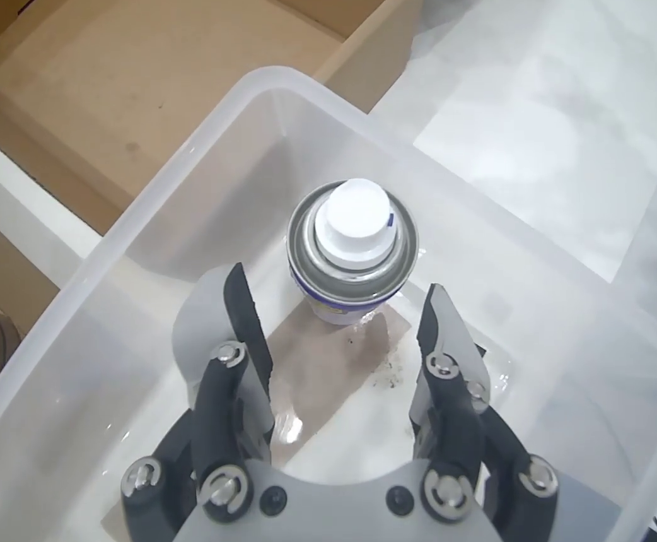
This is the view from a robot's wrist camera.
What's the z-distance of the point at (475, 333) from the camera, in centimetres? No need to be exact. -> 18cm
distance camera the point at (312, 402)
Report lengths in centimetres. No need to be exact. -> 18cm
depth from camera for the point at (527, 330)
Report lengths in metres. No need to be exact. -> 0.18m
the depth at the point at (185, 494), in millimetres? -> 67mm
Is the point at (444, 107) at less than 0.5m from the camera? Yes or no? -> Yes
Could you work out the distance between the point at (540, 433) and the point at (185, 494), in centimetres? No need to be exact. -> 20cm
